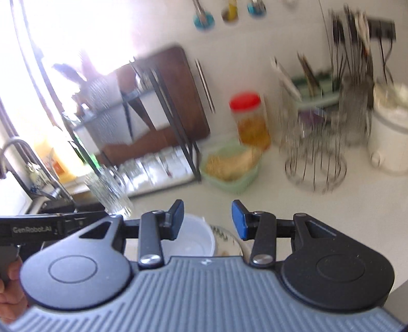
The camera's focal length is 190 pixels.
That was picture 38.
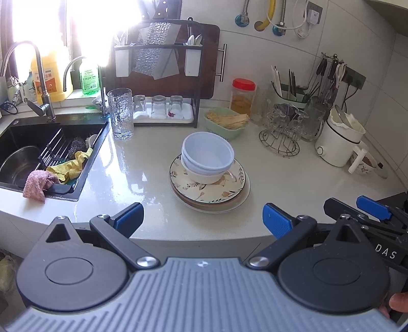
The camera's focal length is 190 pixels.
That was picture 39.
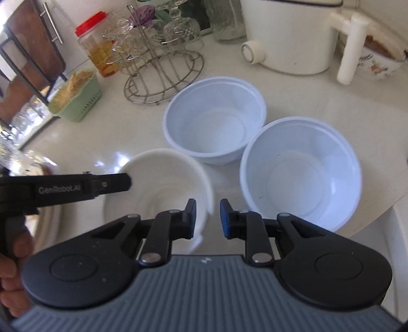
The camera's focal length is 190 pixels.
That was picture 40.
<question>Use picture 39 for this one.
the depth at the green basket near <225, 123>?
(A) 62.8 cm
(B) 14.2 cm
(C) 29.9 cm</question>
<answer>(A) 62.8 cm</answer>
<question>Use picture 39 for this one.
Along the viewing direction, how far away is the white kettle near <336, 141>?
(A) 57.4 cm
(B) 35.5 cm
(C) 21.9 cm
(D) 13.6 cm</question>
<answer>(A) 57.4 cm</answer>
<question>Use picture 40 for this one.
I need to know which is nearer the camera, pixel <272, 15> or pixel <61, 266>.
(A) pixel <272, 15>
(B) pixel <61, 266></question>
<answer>(B) pixel <61, 266></answer>
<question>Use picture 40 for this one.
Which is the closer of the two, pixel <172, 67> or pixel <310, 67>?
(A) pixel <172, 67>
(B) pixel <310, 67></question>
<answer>(B) pixel <310, 67></answer>
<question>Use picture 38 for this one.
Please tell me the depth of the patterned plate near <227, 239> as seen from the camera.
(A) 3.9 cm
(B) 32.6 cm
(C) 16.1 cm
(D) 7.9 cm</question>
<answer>(B) 32.6 cm</answer>
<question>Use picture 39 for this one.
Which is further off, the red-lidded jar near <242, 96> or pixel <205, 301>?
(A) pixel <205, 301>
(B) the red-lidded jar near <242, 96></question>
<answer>(B) the red-lidded jar near <242, 96></answer>
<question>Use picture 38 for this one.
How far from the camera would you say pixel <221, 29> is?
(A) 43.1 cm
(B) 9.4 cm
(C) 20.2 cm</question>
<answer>(A) 43.1 cm</answer>
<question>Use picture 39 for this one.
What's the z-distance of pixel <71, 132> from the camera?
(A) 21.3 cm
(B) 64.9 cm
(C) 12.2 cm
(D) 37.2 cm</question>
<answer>(B) 64.9 cm</answer>
